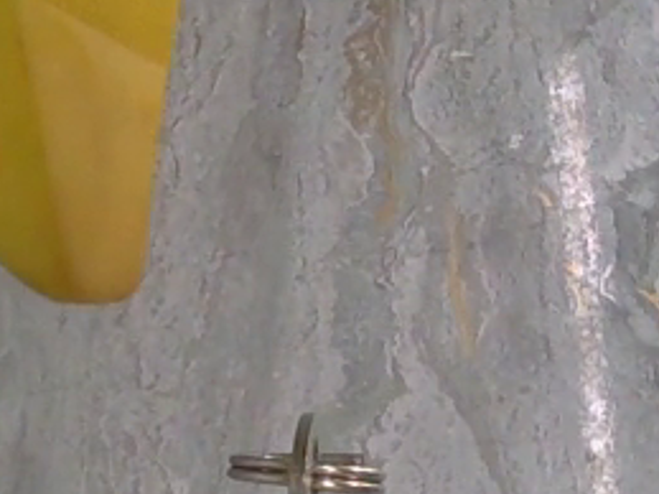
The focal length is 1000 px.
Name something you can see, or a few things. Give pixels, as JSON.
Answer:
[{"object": "split ring", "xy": [306, 472]}]

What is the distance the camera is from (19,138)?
0.06 m

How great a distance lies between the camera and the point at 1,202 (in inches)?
2.61

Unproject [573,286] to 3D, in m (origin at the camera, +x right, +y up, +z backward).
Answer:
(0.063, -0.010, -0.262)

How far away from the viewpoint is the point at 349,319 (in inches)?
10.08

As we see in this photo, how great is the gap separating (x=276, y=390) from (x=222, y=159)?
0.06 metres

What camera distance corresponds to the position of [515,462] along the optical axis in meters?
0.25

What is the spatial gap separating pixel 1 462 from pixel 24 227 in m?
0.19

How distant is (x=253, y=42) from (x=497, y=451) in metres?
0.13

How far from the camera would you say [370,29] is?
275 millimetres

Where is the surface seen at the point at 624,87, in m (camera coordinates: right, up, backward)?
(0.080, 0.043, -0.276)

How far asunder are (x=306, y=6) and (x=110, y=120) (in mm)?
212

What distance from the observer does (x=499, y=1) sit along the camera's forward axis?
0.28 m

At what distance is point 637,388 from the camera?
0.843ft

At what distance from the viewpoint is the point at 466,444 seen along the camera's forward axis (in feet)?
0.82

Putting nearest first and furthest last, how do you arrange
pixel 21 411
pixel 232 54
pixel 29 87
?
pixel 29 87, pixel 21 411, pixel 232 54

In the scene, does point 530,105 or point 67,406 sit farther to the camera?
point 530,105

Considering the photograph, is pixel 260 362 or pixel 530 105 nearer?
pixel 260 362
